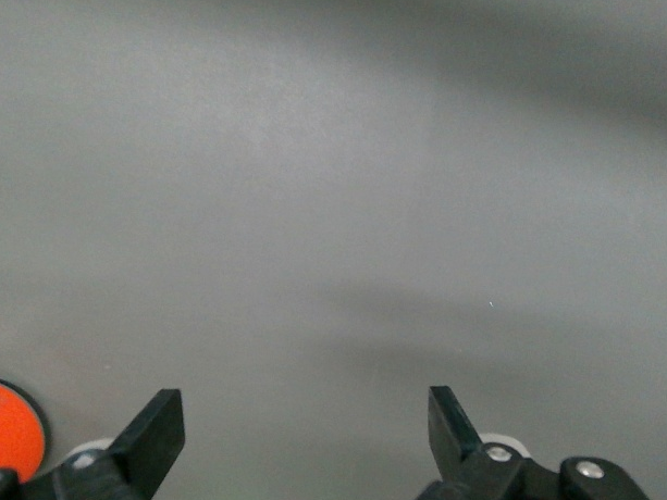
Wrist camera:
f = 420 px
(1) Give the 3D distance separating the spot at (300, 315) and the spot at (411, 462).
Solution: Around 0.277 meters
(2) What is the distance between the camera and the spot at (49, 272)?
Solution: Around 0.582 meters
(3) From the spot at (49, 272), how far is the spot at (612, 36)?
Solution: Around 0.795 meters
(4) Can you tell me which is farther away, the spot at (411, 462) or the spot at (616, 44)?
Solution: The spot at (411, 462)
